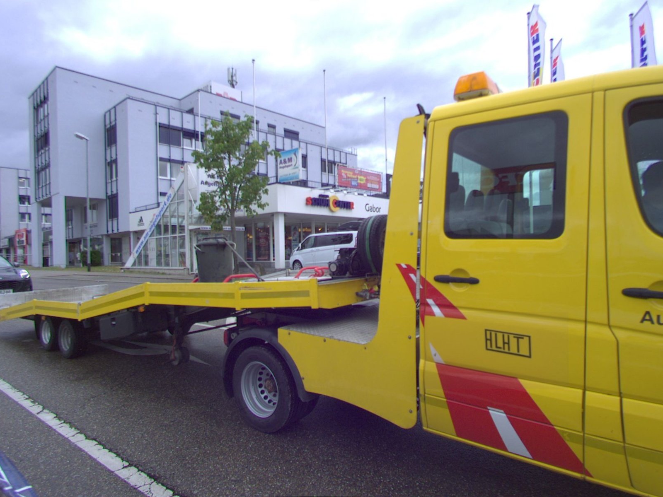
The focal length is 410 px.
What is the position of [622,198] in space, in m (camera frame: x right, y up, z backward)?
(1.31, 0.22, -1.91)

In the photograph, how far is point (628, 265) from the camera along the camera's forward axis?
1.86m

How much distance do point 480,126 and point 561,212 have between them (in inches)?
23.3

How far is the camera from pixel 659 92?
1.88 m

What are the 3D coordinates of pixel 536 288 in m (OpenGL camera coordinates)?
(1.02, -0.19, -2.09)

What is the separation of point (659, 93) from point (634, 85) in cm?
11

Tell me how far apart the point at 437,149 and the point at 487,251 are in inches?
26.6

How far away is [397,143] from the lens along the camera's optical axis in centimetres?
264

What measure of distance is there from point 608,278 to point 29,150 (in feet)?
168

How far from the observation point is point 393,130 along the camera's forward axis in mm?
2663

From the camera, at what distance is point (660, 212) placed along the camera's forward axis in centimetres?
184

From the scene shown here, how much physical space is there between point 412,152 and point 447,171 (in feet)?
1.02

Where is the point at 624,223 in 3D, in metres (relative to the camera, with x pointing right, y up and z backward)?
(1.30, 0.11, -1.88)

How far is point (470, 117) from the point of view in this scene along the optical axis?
2.35 m

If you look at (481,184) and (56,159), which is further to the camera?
(56,159)

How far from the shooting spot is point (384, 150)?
2663 mm

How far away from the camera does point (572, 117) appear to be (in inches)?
80.8

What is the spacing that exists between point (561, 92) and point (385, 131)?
0.99 meters

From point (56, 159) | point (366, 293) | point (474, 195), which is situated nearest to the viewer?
point (474, 195)

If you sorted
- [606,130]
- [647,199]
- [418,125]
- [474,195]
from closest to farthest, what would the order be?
[647,199], [606,130], [474,195], [418,125]

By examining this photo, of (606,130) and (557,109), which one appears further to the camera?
(557,109)

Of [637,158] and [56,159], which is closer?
[637,158]

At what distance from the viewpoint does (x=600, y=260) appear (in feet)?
6.30
